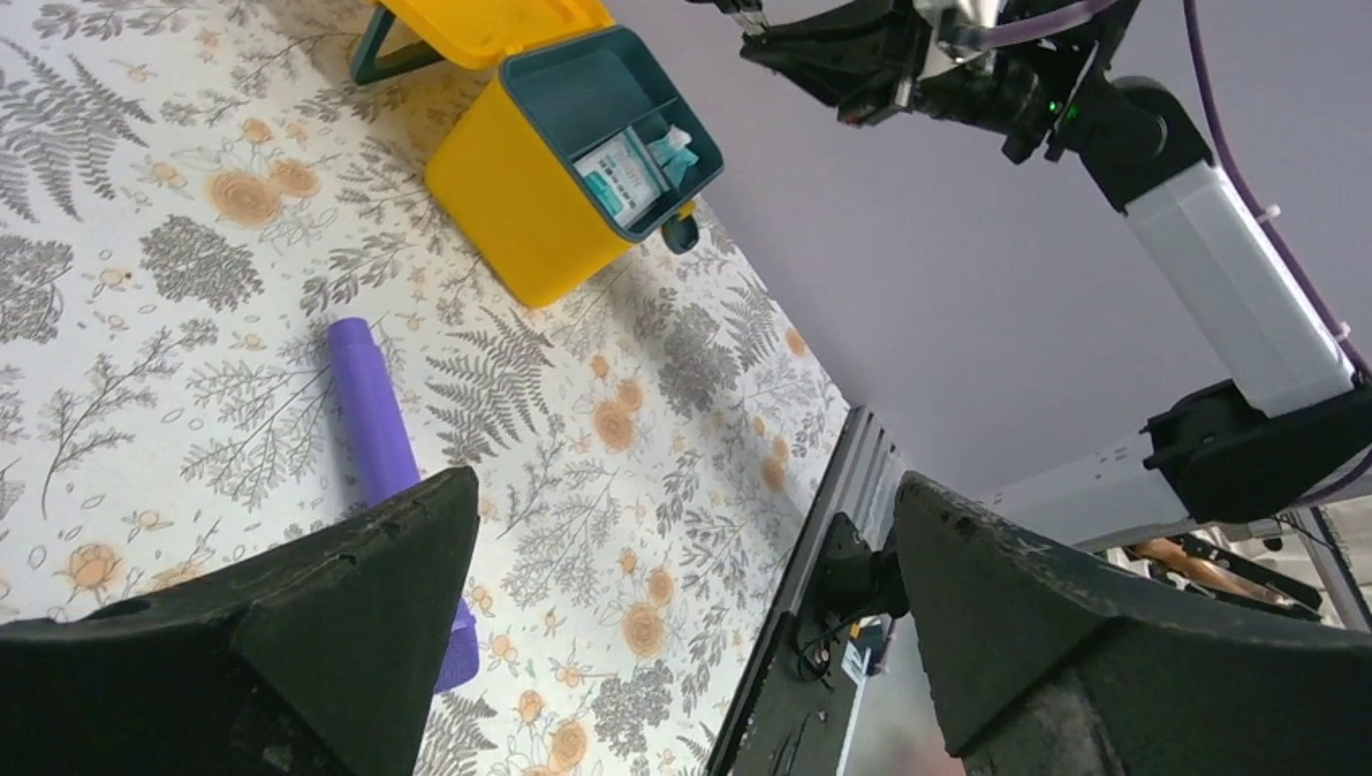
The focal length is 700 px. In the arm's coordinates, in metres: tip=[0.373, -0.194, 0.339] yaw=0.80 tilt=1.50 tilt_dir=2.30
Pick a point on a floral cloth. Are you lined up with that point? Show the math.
Floral cloth: at (220, 217)
Where the gripper would land if it went straight down: (236, 694)
Gap right in the image ~ -0.099 m
Gap up in the image ~ 0.262 m
Image right, in the arm's axes = (cos(yaw), sin(yaw)) = (cos(0.80), sin(0.80)) = (0.697, 0.717)
Image up, in the arm's axes = (-sin(yaw), cos(yaw)) = (-0.717, 0.697)
Move = gap right * image right + gap up * image up = -0.099 * (0.697, 0.717) + 0.262 * (-0.717, 0.697) = (-0.257, 0.112) m
Target = tip + move = (0.373, -0.194) + (-0.257, 0.112) = (0.116, -0.082) m
Distance to move = sqrt((-0.257)**2 + 0.112**2) = 0.280 m
Lined up (within 0.02 m)? 0.280 >= 0.02, so no
